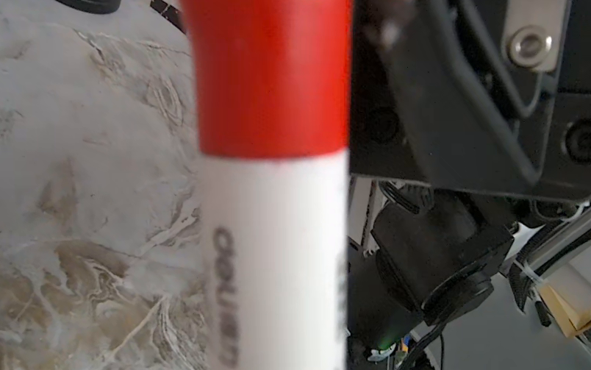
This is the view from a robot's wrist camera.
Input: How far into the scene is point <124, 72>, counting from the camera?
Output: 0.475 m
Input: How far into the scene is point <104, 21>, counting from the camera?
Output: 0.510 m
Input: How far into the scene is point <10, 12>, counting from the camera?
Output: 0.431 m
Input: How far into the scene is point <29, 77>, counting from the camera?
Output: 0.390 m
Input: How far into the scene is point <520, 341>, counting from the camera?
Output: 0.616 m
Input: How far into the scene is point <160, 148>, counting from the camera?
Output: 0.431 m
